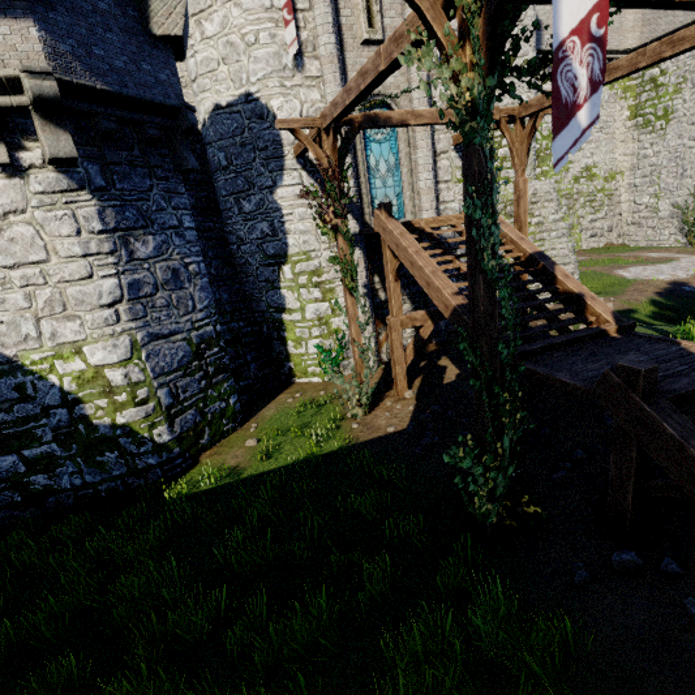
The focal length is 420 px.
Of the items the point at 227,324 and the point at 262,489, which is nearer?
the point at 262,489

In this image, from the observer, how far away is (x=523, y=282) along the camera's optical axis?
32.8ft

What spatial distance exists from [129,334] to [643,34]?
123 ft

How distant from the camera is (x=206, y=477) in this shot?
1022cm

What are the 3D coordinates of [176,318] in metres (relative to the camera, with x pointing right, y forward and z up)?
(-4.27, 10.85, 0.68)

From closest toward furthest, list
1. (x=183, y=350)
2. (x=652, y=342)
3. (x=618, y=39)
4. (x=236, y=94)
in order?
(x=652, y=342), (x=183, y=350), (x=236, y=94), (x=618, y=39)

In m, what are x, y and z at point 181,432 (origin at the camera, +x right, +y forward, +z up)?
(-4.24, 10.89, -2.22)

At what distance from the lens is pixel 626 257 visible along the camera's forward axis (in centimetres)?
2618

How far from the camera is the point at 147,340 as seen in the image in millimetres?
10125

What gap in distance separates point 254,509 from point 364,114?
9.49 metres

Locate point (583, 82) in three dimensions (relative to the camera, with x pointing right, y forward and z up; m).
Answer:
(2.83, 5.05, 3.15)

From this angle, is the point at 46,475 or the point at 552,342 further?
the point at 46,475

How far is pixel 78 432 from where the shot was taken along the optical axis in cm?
972

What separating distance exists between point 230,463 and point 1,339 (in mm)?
5401

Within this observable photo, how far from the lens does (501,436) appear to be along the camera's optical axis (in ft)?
20.5

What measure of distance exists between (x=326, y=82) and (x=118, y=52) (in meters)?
6.06

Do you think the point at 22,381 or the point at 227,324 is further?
the point at 227,324

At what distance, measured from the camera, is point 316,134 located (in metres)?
11.1

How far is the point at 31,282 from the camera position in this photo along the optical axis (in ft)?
29.2

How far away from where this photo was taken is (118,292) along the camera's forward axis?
9556mm

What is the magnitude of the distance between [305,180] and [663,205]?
95.6 ft

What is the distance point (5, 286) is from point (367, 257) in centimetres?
989

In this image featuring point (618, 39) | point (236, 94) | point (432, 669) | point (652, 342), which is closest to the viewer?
point (432, 669)
